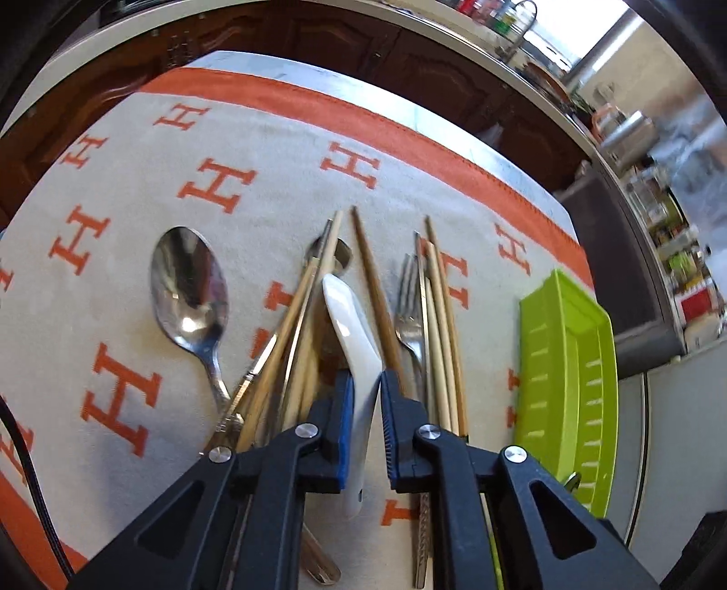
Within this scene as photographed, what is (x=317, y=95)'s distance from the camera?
243 mm

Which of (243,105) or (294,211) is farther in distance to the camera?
(243,105)

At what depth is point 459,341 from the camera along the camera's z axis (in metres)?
0.180

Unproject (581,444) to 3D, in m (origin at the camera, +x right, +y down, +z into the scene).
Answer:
(0.209, 0.130, 0.180)

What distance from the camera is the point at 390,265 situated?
0.601ft

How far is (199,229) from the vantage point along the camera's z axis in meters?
0.145

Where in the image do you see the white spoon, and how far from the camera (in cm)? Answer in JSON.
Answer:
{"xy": [352, 326], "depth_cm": 12.5}

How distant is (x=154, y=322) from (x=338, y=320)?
0.099 meters

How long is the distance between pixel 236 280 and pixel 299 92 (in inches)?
9.52

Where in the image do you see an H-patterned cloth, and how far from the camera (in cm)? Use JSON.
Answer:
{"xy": [136, 190], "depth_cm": 13.6}

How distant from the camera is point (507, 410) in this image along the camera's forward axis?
0.572ft

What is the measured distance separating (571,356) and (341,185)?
0.273 metres

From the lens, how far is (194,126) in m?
0.173

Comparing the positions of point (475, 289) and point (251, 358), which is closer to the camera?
point (251, 358)

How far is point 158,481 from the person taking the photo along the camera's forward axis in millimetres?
89

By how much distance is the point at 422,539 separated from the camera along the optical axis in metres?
0.118

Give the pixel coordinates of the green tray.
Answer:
(567,363)

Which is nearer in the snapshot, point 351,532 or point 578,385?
point 351,532

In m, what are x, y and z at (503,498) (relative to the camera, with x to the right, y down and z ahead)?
(0.038, 0.051, 0.056)

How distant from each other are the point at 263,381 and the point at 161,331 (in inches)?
2.50
